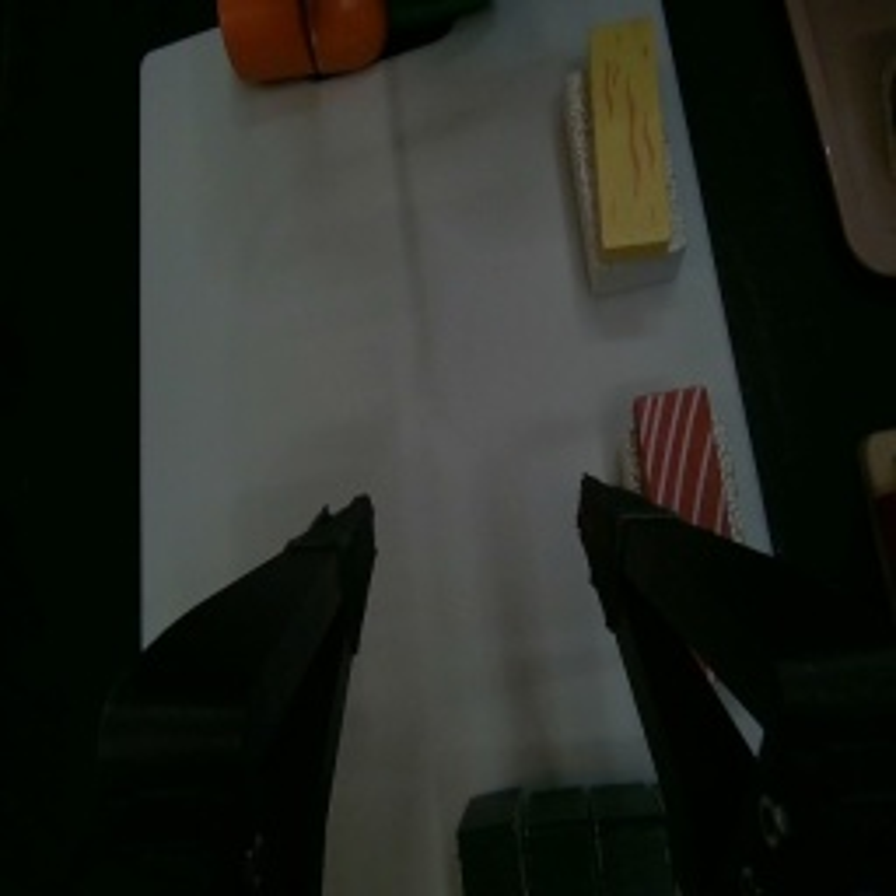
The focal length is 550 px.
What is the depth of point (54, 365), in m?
0.306
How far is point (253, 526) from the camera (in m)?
0.259
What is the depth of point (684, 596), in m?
0.093
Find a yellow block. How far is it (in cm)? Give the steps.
Pixel: (631, 148)
Edges: (597, 141), (664, 135)
Apparent size = √((664 − 597)² + (141 − 135)²) = 67 px
True size ≈ 2.7 cm
Distance from the camera = focal length × true size ÷ apparent size = 550 × 2.7 ÷ 67 = 22.2 cm
